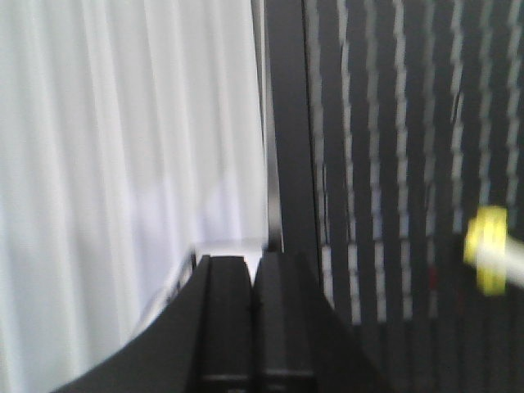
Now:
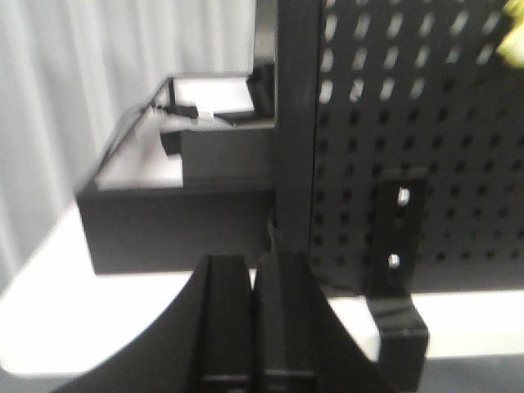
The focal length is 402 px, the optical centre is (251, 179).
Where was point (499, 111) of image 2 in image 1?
[485, 303]
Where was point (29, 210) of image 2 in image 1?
[47, 385]
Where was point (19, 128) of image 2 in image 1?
[47, 299]
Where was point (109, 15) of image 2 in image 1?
[139, 192]
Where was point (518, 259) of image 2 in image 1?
out of view
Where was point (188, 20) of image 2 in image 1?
[209, 191]
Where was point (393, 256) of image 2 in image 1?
out of view
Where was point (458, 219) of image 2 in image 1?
out of view
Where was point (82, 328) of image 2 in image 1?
out of view
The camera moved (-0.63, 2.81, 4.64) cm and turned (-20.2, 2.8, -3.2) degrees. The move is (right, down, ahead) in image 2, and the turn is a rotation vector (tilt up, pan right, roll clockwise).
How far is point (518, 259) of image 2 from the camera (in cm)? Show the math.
Match in image 1: out of view, so can't triangulate
Depth by eye ≈ 26.4 cm
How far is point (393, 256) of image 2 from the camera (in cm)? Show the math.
Match in image 1: out of view, so can't triangulate
Depth by eye ≈ 25.5 cm
